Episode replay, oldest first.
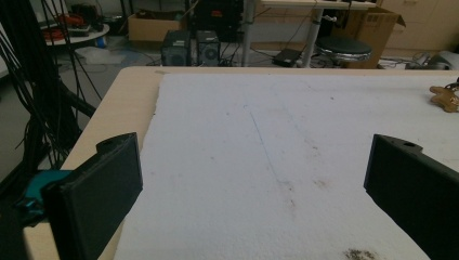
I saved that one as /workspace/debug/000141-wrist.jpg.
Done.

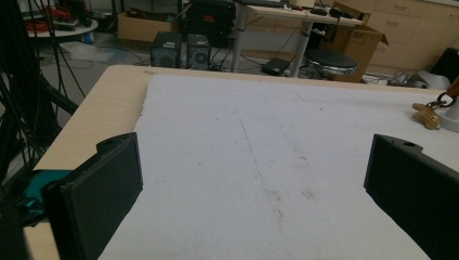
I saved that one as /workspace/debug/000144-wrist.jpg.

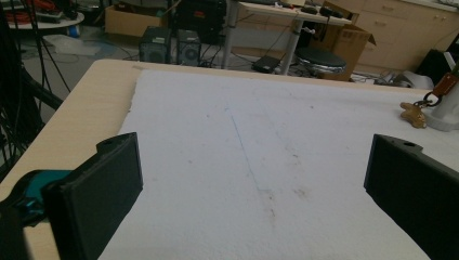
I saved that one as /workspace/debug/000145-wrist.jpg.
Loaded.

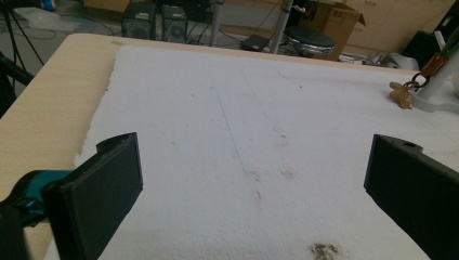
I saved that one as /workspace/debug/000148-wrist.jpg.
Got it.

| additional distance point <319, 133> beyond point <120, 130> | 6.0 cm |
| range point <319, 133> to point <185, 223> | 19.5 cm |
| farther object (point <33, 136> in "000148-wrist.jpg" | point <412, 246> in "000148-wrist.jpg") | Point <33, 136> in "000148-wrist.jpg" |
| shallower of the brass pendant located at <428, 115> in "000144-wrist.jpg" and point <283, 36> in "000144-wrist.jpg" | The brass pendant located at <428, 115> in "000144-wrist.jpg" |
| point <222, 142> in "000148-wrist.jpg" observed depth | 24.1 cm |
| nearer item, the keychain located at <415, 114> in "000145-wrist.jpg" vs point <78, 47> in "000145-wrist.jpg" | The keychain located at <415, 114> in "000145-wrist.jpg" |
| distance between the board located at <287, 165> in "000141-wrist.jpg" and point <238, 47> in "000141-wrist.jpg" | 247.5 cm |
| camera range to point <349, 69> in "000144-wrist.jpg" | 134.1 cm |
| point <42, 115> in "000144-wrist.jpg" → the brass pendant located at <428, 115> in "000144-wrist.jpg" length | 133.6 cm |
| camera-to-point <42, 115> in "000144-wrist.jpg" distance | 103.8 cm |
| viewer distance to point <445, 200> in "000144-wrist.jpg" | 6.6 cm |
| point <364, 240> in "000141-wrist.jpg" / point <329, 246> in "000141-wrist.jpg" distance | 3.1 cm |
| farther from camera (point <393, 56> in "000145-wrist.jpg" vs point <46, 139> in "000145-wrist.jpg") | Point <393, 56> in "000145-wrist.jpg" |
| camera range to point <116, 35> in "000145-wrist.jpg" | 246.4 cm |
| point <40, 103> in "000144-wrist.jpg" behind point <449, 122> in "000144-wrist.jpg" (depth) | 62.5 cm |
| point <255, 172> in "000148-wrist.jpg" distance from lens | 22.0 cm |
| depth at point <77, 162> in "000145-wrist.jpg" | 24.0 cm |
